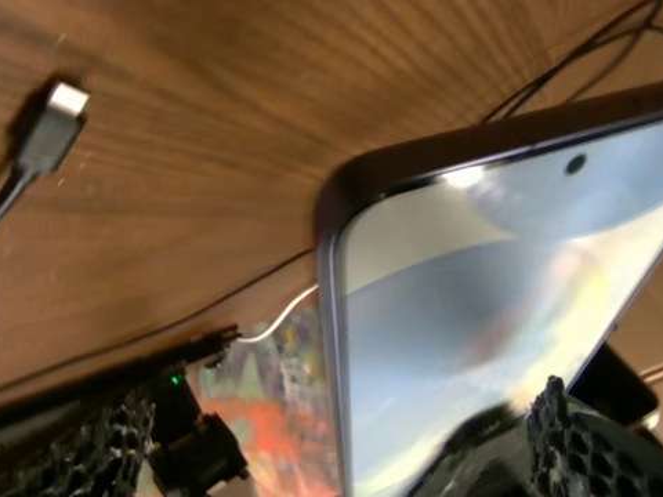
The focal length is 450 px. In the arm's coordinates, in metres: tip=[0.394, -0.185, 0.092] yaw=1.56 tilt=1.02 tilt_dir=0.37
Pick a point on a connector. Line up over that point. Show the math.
Connector: pixel (58, 124)
Where the gripper would land: (133, 39)
Error right in the picture ≈ -0.028 m
Error up in the picture ≈ -0.008 m
Picture right, in the arm's axes = (cos(yaw), sin(yaw)) = (cos(1.56), sin(1.56)) = (0.011, 1.000)
Picture up, in the arm's axes = (-sin(yaw), cos(yaw)) = (-1.000, 0.011)
Move = error right × picture right + error up × picture up = -0.028 × (0.011, 1.000) + (-0.008) × (-1.000, 0.011) = (0.008, -0.028) m
New position = tip + move = (0.394, -0.185) + (0.008, -0.028) = (0.402, -0.213) m
Length of the move = √(0.008² + (-0.028)²) = 0.029 m
Lined up to begin with (within 0.02 m)? 0.029 ≥ 0.02, so no
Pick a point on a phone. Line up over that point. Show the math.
Phone: pixel (497, 227)
Where the gripper would land: (133, 39)
Error right in the picture ≈ 0.039 m
Error up in the picture ≈ 0.029 m (measured parallel to the ground, though from here the point appears below the landing spot)
Picture right, in the arm's axes = (cos(yaw), sin(yaw)) = (cos(1.56), sin(1.56)) = (0.011, 1.000)
Picture up, in the arm's axes = (-sin(yaw), cos(yaw)) = (-1.000, 0.011)
Move = error right × picture right + error up × picture up = 0.039 × (0.011, 1.000) + 0.029 × (-1.000, 0.011) = (-0.029, 0.039) m
New position = tip + move = (0.394, -0.185) + (-0.029, 0.039) = (0.365, -0.146) m
Length of the move = √((-0.029)² + 0.039²) = 0.049 m
Lined up to begin with (within 0.02 m)? 0.049 ≥ 0.02, so no
